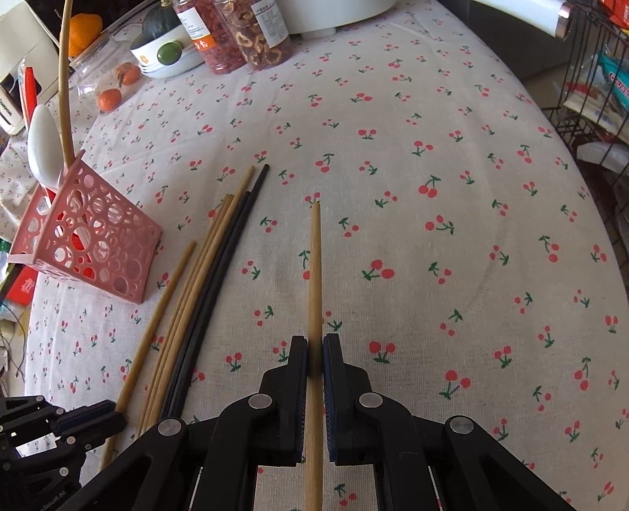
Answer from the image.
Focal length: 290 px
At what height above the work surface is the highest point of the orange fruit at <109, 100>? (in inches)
Measured up from the work surface, the highest point of the orange fruit at <109, 100> is at 1.7 inches.
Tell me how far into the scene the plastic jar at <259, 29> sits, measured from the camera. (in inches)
The estimated depth of the plastic jar at <259, 29> from the camera is 8.7 inches.
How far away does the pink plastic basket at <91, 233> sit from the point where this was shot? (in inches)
From the viewpoint of this photo, the pink plastic basket at <91, 233> is 5.8 inches away.
